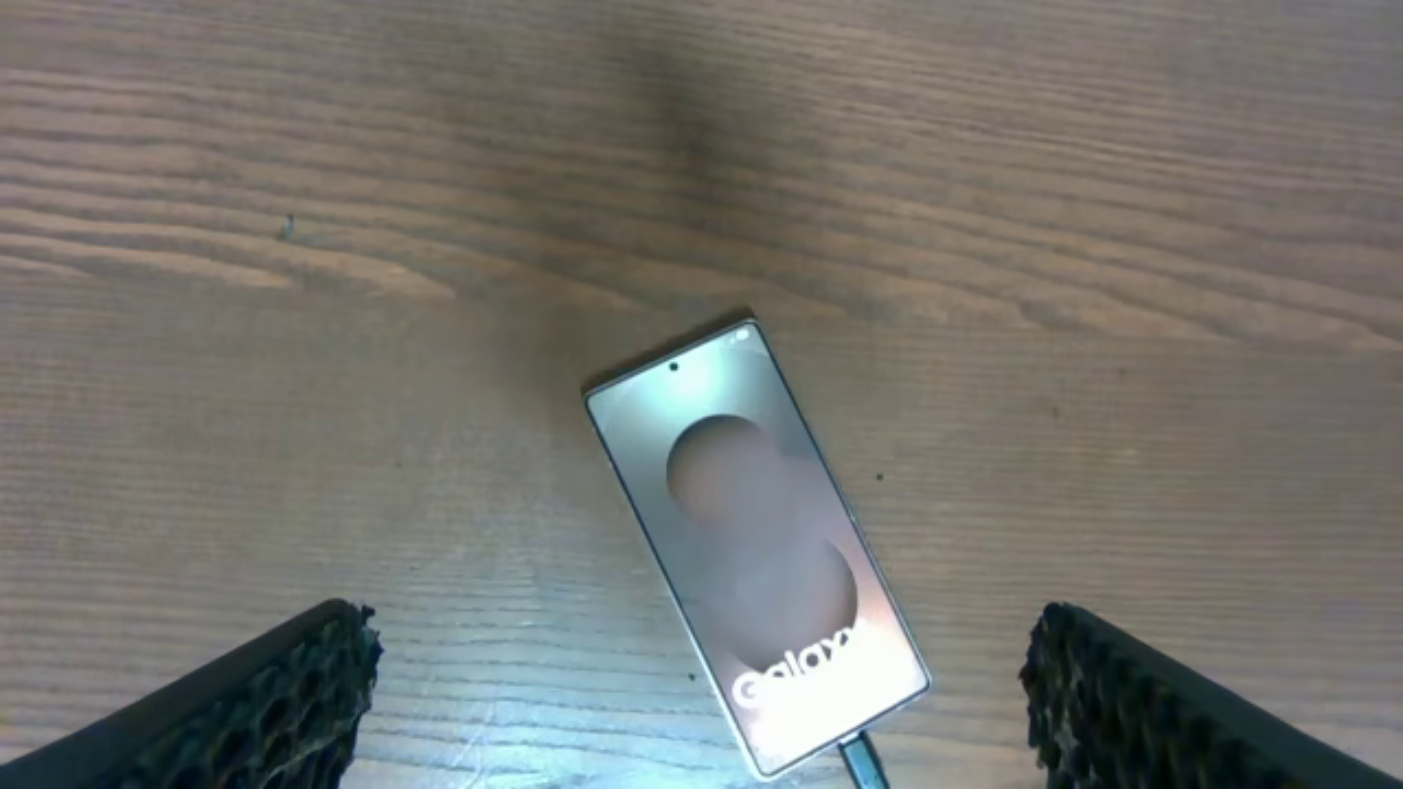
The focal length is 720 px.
Would you mind estimating how wide the small dark glossy rectangular phone is in inches?
2.9 in
Estimate how far from the lens the small dark glossy rectangular phone is. Give it in inches.
10.8 in
How big is the small dark glossy rectangular phone along its longest side in inches?
6.3 in
How far is the brown wood-grain table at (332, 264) from where the picture was taken in inches?
10.9 in
Using depth, how far is the brown wood-grain table from the small dark glossy rectangular phone at (750, 544) in inches?
7.7 in
